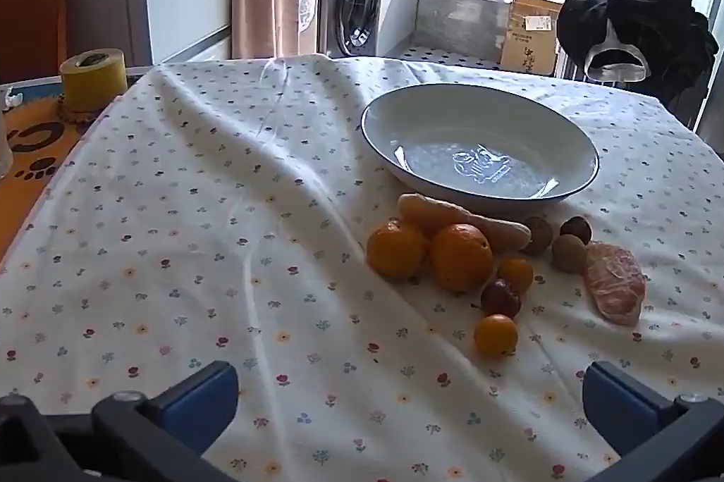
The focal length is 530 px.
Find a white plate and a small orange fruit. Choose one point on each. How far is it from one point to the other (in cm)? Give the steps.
White plate: pixel (479, 147), depth ≈ 48.6 cm
Small orange fruit: pixel (459, 249), depth ≈ 32.6 cm
Gap across the image ≈ 9.9 cm
Depth gap = 48.6 − 32.6 = 16.0 cm
Straight-line distance = √(gap across the image² + depth gap²) = √(9.9² + 16.0²) = 18.8 cm
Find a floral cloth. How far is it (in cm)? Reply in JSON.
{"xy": [205, 224], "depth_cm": 36.3}
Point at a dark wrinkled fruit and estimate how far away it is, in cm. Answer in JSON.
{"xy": [498, 297], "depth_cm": 31.6}
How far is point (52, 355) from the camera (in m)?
0.26
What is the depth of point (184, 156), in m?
0.43
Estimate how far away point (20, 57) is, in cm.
82.2
